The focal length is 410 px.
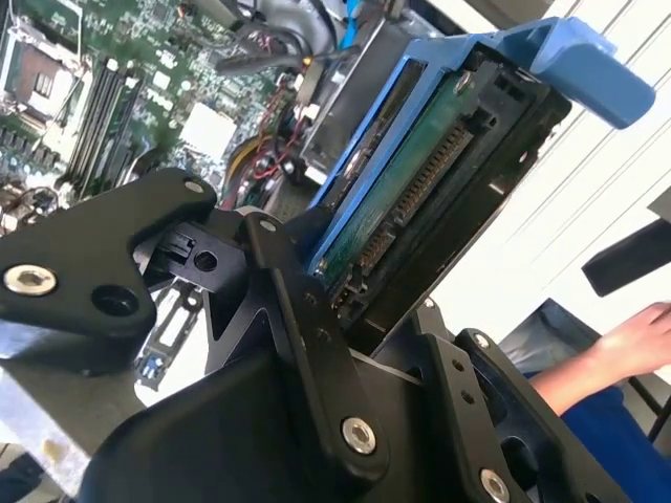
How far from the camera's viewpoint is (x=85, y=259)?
6.8cm

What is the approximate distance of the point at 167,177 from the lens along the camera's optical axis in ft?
0.329

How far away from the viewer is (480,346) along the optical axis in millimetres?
114

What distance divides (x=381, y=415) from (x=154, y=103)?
0.420 m

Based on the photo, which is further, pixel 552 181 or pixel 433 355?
pixel 552 181

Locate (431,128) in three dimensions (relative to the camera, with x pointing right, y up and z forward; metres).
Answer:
(0.023, 0.031, 0.101)

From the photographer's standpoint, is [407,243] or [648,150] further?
[648,150]

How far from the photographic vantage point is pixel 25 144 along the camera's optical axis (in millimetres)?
427

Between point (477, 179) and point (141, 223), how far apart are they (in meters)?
0.072

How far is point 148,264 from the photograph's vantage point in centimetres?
9.8

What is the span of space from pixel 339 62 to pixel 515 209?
0.277 meters

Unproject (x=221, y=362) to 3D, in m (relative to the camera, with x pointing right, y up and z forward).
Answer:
(-0.026, -0.024, 0.093)

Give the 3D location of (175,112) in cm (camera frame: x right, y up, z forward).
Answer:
(-16.0, 14.2, 41.0)

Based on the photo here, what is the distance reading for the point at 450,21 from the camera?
240 millimetres

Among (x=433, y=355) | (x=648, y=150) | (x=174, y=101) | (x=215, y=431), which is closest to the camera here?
(x=215, y=431)

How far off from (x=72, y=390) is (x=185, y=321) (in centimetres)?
43.6

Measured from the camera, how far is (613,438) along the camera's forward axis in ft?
2.413

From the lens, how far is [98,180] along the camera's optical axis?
441 mm

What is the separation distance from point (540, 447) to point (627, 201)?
0.482 m

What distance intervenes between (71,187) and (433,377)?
471mm

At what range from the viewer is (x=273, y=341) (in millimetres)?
87

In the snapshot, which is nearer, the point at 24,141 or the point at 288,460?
the point at 288,460

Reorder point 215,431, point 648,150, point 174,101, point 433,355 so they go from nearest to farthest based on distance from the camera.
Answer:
point 215,431 < point 433,355 < point 174,101 < point 648,150
